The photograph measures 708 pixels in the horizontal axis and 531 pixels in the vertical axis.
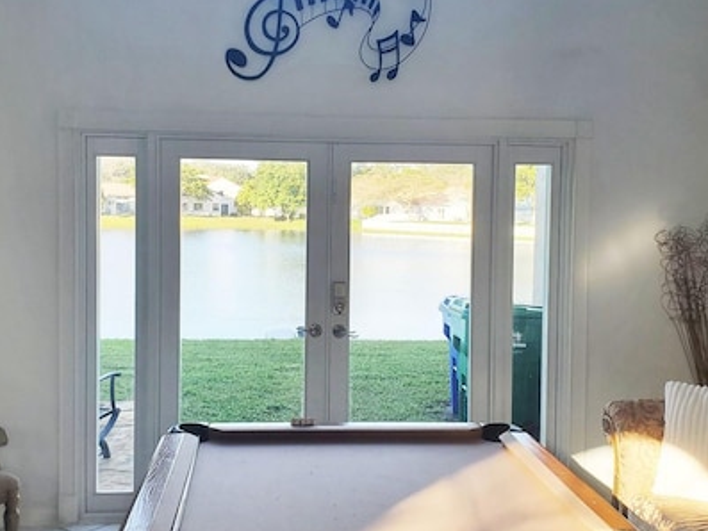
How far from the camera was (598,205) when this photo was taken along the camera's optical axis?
411 cm

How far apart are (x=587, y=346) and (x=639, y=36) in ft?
5.33

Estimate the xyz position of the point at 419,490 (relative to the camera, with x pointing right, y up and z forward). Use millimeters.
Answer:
(185, -637, 2247)

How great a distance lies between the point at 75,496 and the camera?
12.8 feet

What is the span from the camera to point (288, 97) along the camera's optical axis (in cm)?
390

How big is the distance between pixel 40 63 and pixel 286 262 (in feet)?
5.07

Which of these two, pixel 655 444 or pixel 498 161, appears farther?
pixel 498 161

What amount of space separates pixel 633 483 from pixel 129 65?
9.80 ft

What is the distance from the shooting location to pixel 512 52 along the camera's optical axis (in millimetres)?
4010

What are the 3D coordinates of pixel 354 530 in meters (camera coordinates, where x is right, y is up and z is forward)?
(0.00, -0.65, 1.95)

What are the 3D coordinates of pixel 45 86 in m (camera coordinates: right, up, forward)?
(-1.50, 0.87, 3.75)

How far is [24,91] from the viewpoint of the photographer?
12.3 ft

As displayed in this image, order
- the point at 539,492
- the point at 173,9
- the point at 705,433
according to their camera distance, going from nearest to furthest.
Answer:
the point at 539,492 < the point at 705,433 < the point at 173,9

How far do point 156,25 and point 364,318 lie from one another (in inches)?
70.8

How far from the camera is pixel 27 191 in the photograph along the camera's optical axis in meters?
3.77

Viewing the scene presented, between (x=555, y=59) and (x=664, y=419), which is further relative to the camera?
(x=555, y=59)

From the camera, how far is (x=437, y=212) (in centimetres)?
408

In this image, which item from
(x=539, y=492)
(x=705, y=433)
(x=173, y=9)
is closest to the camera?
(x=539, y=492)

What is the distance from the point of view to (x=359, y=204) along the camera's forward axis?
4.04m

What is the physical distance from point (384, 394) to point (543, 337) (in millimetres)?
892

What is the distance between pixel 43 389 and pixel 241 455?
173 cm

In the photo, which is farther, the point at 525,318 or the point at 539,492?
the point at 525,318

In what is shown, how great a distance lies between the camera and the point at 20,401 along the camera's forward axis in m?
3.85
